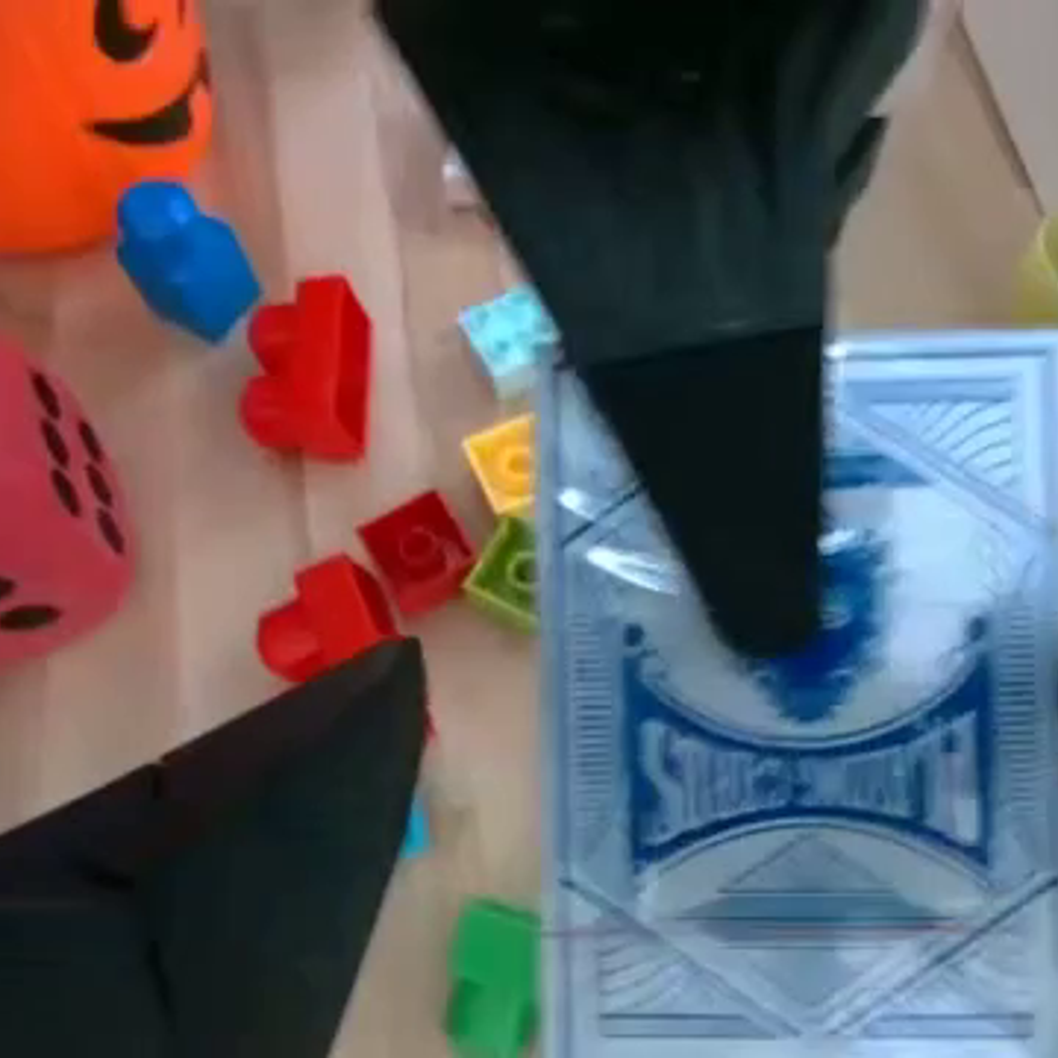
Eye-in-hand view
length the red block at column 307, row 398 please Roughly 6.5cm.
Grasp planning: width of the red block at column 307, row 398? Roughly 3.9cm.
What distance is there between the blue block at column 183, row 254 and the green block at column 501, row 583? Roughly 16.5cm.
